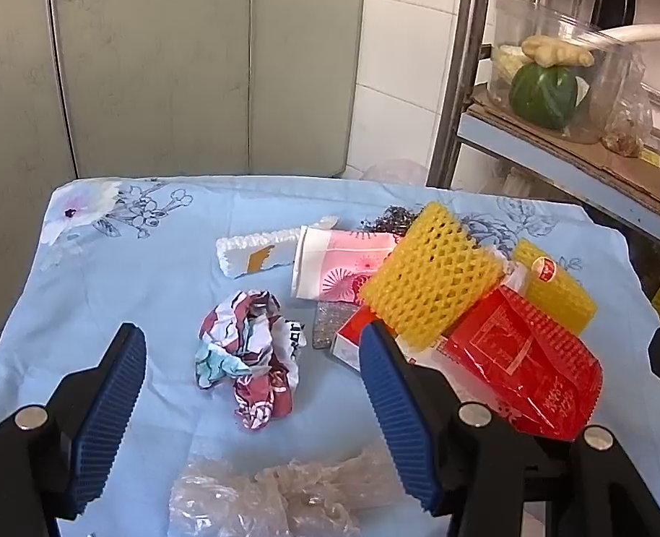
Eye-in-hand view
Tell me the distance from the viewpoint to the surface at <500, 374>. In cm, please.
21.5 cm.
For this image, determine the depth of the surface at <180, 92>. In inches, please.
29.5 in.
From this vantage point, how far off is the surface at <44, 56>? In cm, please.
51.0 cm.
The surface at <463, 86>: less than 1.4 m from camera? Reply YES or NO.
YES.
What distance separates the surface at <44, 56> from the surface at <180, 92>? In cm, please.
28.1 cm.
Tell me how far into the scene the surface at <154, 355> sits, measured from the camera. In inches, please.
10.1 in.
